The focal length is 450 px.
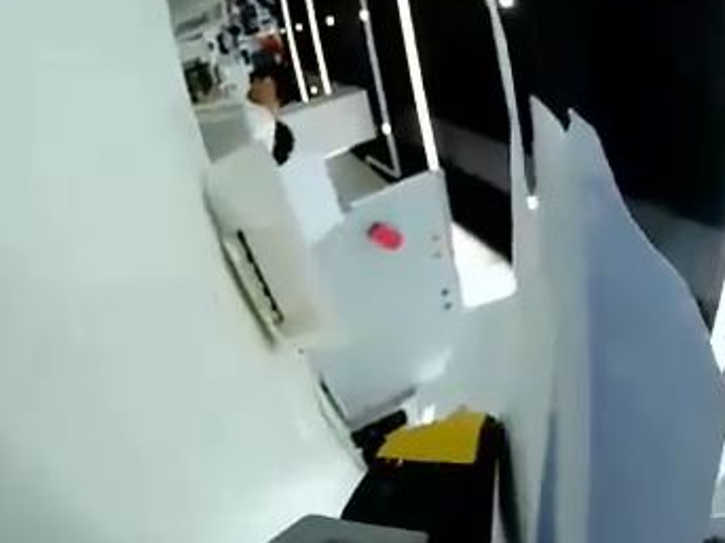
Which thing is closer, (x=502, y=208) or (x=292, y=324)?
(x=292, y=324)

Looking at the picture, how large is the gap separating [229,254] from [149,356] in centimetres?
50.7

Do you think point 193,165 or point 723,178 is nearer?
point 193,165

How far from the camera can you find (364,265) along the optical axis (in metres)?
1.37

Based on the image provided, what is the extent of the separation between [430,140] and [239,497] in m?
4.67

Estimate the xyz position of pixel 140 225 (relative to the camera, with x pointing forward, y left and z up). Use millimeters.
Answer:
(345, 193, 30)

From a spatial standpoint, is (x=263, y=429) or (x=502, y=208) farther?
(x=502, y=208)

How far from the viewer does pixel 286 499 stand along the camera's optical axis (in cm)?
37.5

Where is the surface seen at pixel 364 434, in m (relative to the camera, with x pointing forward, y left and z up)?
(1.523, 0.023, -0.573)

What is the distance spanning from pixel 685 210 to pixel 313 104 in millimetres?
4753

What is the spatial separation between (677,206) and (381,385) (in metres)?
2.08

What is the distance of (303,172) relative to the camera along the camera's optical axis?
1.10 meters

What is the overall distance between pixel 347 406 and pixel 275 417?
45.98 inches

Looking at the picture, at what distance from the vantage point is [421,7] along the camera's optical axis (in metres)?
3.72

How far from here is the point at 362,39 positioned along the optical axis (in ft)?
17.26

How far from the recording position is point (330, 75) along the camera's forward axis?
6308 millimetres

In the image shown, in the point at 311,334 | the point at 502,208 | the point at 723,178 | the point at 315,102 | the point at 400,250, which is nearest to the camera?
the point at 311,334

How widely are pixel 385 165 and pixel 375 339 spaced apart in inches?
187.04

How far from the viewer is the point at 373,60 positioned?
17.097ft

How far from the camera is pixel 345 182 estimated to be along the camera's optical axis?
566.1 cm

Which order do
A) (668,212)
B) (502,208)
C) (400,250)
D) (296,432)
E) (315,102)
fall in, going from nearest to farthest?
1. (296,432)
2. (400,250)
3. (668,212)
4. (502,208)
5. (315,102)

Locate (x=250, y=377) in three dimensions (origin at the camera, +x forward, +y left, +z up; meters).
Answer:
(0.533, 0.145, -0.130)

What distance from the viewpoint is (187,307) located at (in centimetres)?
39.9
